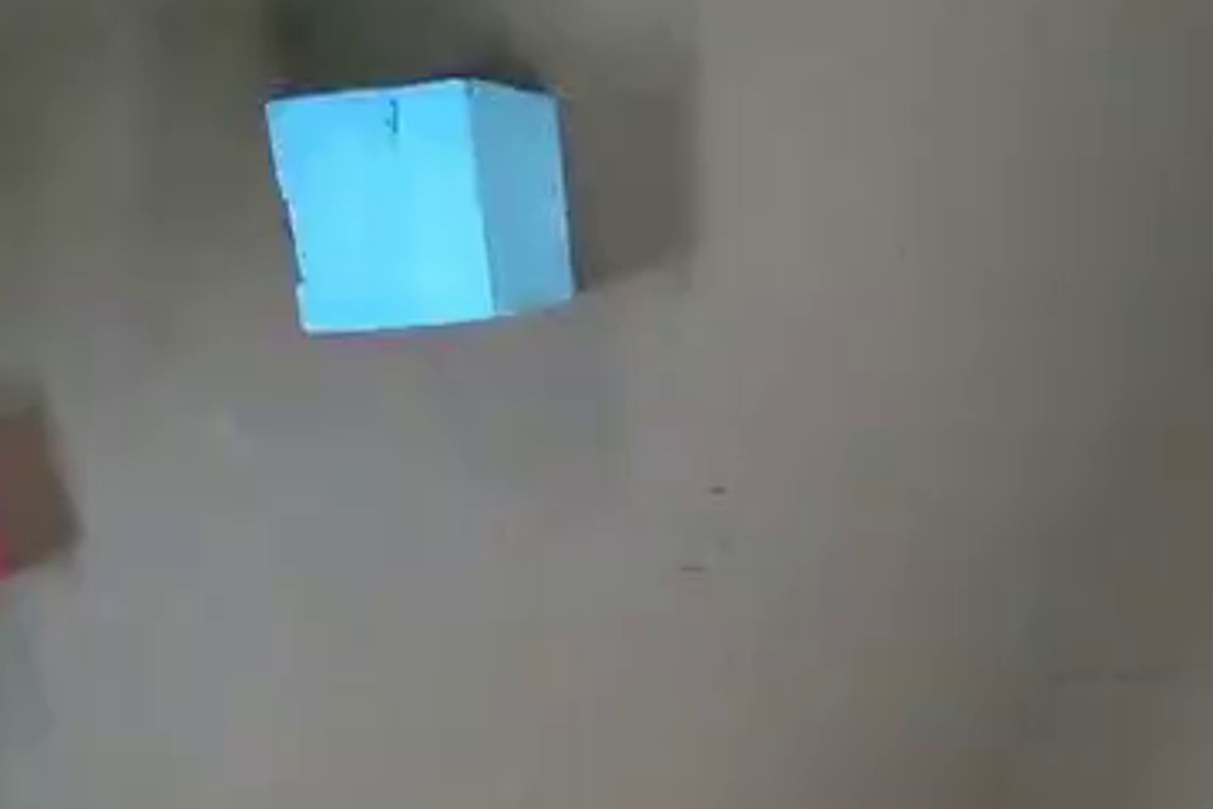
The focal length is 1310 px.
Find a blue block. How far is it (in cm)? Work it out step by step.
Location: (421, 186)
Endpoints: (290, 218), (561, 190)
Apparent span = √((561 − 290)² + (218 − 190)²) = 272 px
Actual span ≈ 7.7 cm
Depth = focal length × actual span / apparent span = 1310 × 7.7 / 272 = 37.1 cm
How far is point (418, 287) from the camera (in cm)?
34.9
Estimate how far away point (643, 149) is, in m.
0.384
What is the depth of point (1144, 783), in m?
0.404
